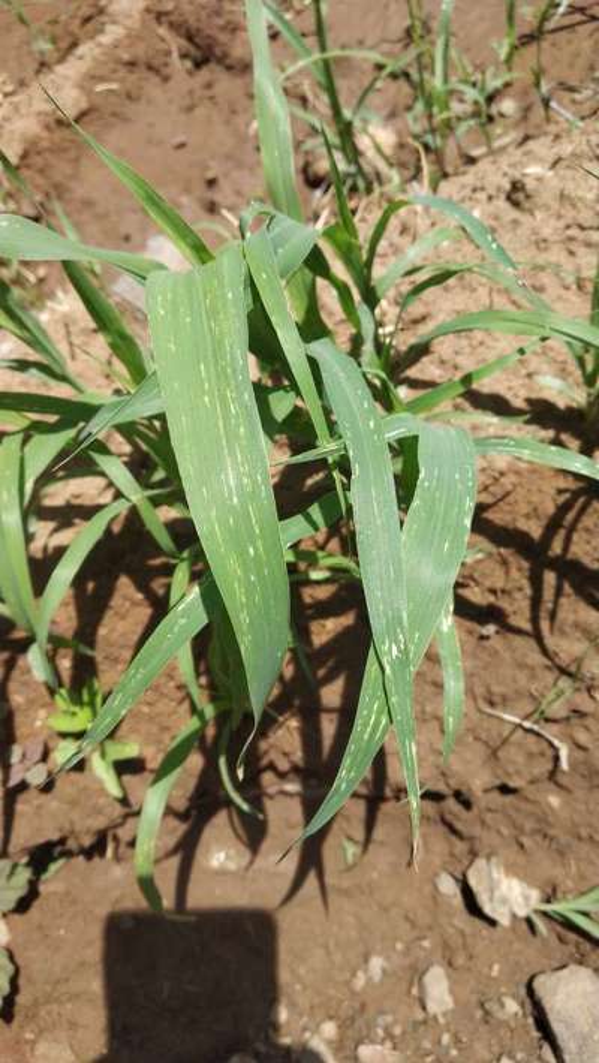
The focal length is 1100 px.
[request] Along whichever side is longest, how long is the seedling near (80, 725)? (in mm)
[reply] 69
[request] Width across the seedling near (80, 725), please. (in mm)
[reply] 46
[request] What width must the gripper clear to close on the small stone near (500, 891)? (in mm)
[reply] 25
[request] Measure the grass blade near (375, 544) to the seedling near (80, 725), straight line. (in mm)
[reply] 251
